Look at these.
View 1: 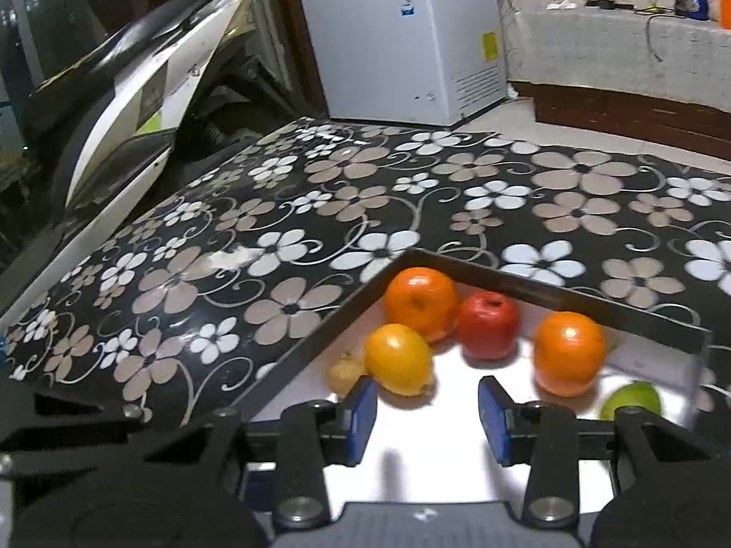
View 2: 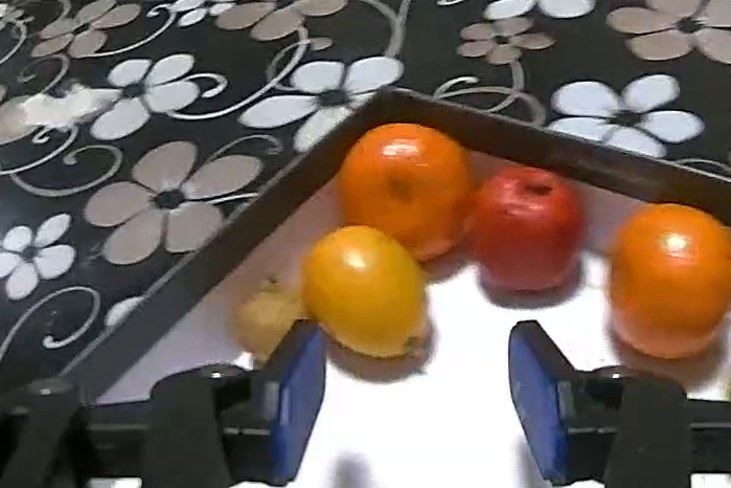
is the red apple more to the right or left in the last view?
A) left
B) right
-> B)
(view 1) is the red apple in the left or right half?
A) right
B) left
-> A)
